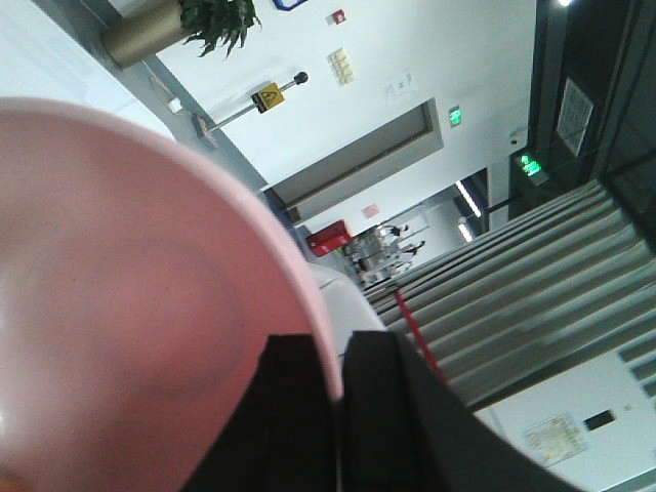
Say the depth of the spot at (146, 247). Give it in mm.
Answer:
roughly 147 millimetres
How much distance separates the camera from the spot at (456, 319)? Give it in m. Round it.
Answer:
roughly 3.86 metres
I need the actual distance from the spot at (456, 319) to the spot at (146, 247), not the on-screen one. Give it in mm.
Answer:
roughly 3917 millimetres
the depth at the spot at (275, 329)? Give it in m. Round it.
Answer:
roughly 0.14 metres
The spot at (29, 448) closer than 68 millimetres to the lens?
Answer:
no
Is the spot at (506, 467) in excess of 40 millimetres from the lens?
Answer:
yes
